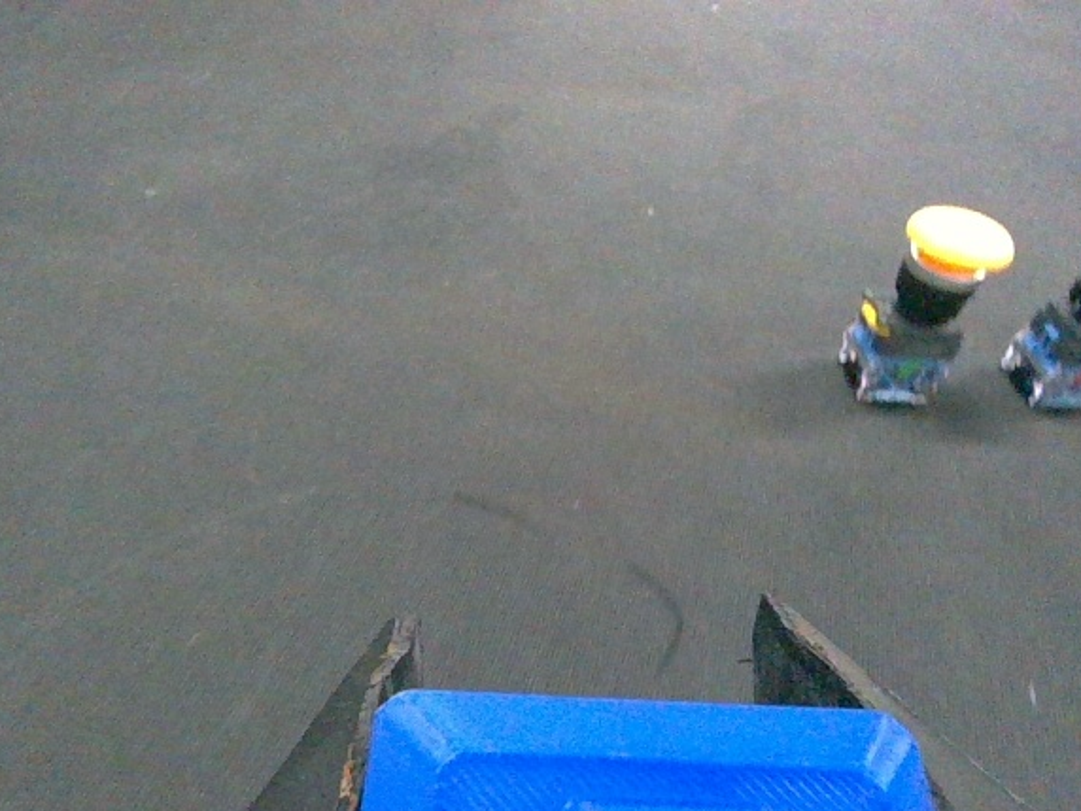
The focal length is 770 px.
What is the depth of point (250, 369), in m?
0.330
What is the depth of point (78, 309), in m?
0.352
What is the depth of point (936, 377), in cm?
32.8
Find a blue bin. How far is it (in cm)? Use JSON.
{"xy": [503, 798], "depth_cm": 5.9}
